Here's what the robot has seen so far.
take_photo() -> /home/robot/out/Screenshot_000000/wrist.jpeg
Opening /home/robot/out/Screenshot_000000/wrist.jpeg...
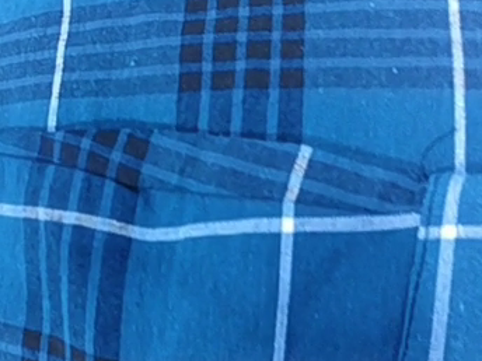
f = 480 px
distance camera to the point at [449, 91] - 11.5 centimeters.
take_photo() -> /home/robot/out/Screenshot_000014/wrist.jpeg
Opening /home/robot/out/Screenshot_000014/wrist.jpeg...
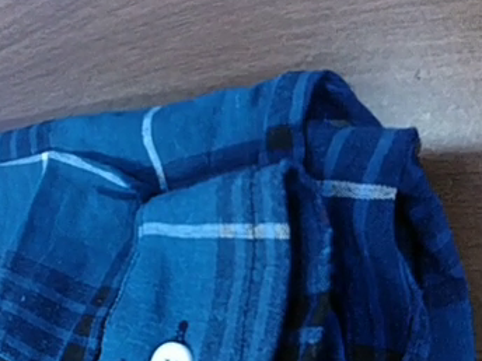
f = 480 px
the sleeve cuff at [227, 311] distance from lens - 9.5 centimeters.
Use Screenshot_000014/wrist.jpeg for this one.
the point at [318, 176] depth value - 10.5 centimeters.
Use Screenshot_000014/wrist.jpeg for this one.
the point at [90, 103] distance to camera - 16.4 centimeters.
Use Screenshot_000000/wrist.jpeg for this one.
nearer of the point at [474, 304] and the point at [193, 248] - The point at [474, 304].
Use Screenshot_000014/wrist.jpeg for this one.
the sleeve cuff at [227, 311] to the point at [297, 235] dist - 2.1 centimeters.
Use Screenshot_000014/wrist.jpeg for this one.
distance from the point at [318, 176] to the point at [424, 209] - 2.7 centimeters.
